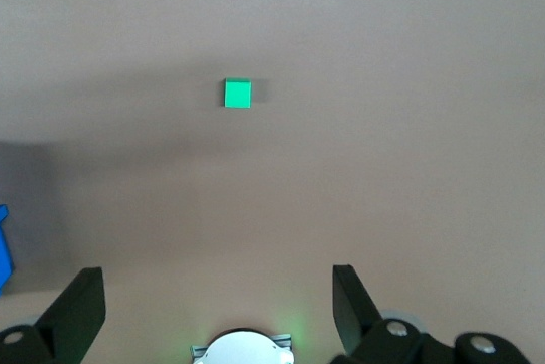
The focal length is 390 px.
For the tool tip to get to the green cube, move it 0.3 centimeters right, 7.4 centimeters up and 38.4 centimeters forward.
